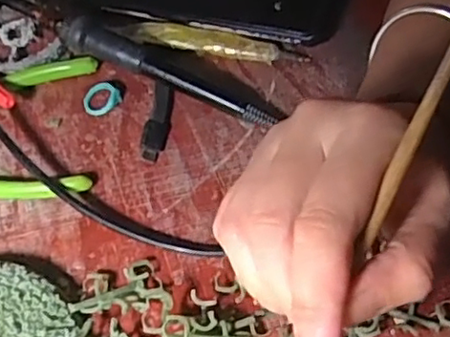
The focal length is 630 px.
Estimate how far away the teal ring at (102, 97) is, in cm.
38.3
